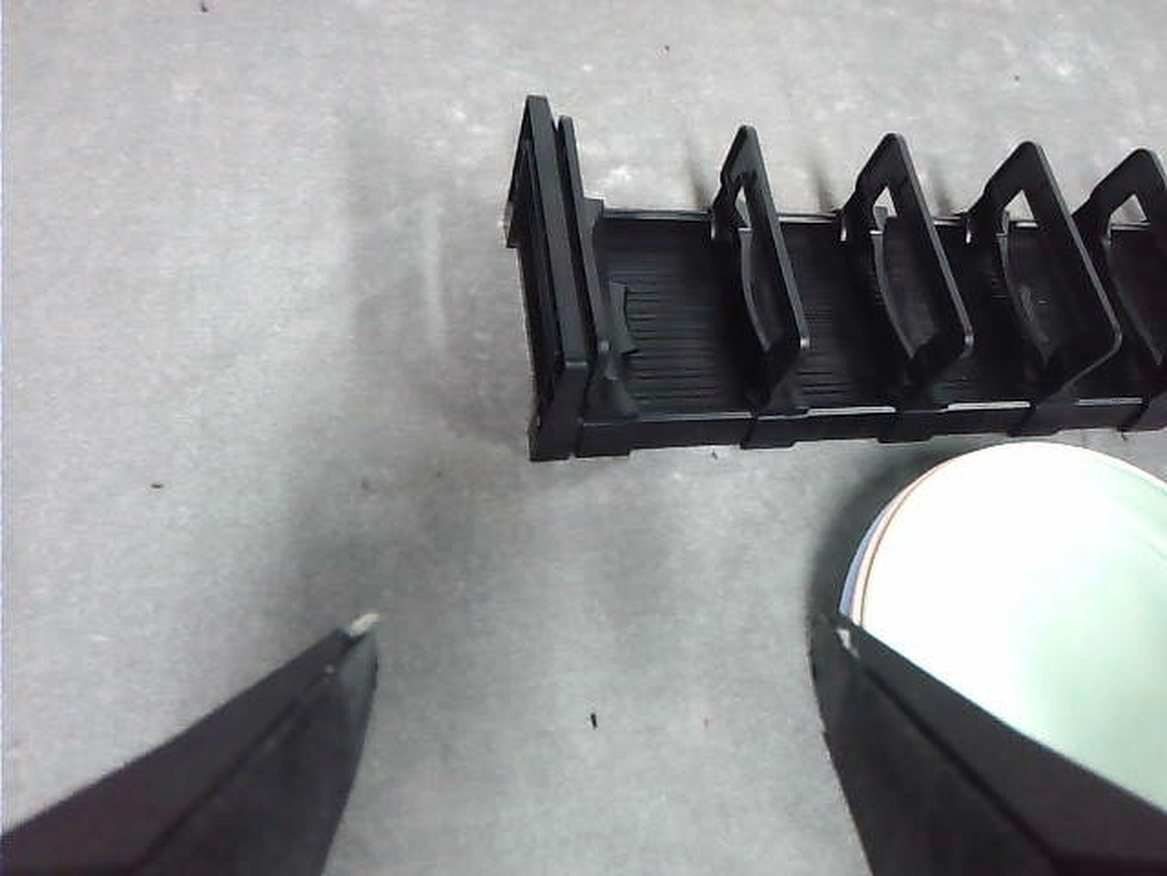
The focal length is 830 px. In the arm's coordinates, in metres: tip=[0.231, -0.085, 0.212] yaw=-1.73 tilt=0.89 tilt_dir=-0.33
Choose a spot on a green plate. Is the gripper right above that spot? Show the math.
Green plate: at (1022, 603)
Where the gripper would land: (491, 791)
Gap right in the picture ≈ 0.221 m
Gap up in the picture ≈ 0.079 m
Picture right, in the arm's axes = (cos(yaw), sin(yaw)) = (cos(-1.73), sin(-1.73)) = (-0.159, -0.987)
Picture up, in the arm's axes = (-sin(yaw), cos(yaw)) = (0.987, -0.159)
Move = gap right × picture right + gap up × picture up = 0.221 × (-0.159, -0.987) + 0.079 × (0.987, -0.159) = (0.043, -0.231) m
New position = tip + move = (0.231, -0.085) + (0.043, -0.231) = (0.274, -0.316) m
Length of the move = √(0.043² + (-0.231)²) = 0.235 m
Lined up (within 0.02 m)? 0.235 ≥ 0.02, so no
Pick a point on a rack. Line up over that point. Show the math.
Rack: at (675, 329)
Where the gripper would land: (491, 791)
Gap right in the picture ≈ 0.070 m
Gap up in the picture ≈ 0.193 m
Picture right, in the arm's axes = (cos(yaw), sin(yaw)) = (cos(-1.73), sin(-1.73)) = (-0.159, -0.987)
Picture up, in the arm's axes = (-sin(yaw), cos(yaw)) = (0.987, -0.159)
Move = gap right × picture right + gap up × picture up = 0.070 × (-0.159, -0.987) + 0.193 × (0.987, -0.159) = (0.179, -0.100) m
New position = tip + move = (0.231, -0.085) + (0.179, -0.100) = (0.410, -0.185) m
Length of the move = √(0.179² + (-0.100)²) = 0.205 m
Lined up already (within 0.02 m)? 0.205 ≥ 0.02, so no
